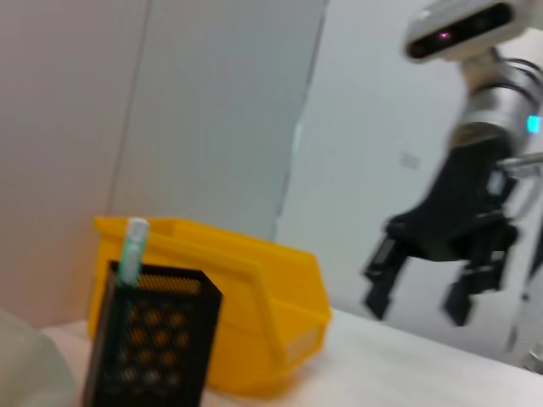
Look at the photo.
Looking at this photo, what's the depth of point (60, 114)? Tell me briefly.
Roughly 48.3 centimeters.

Check which of the pen holder @ (148, 339) and the trash can @ (254, 296) is farther from the camera. Answer in a sentence.
The trash can lies farther out.

How far is point (171, 372) from me, looking through this camera? Answer in a sentence.
It's roughly 34.0 centimeters from the lens.

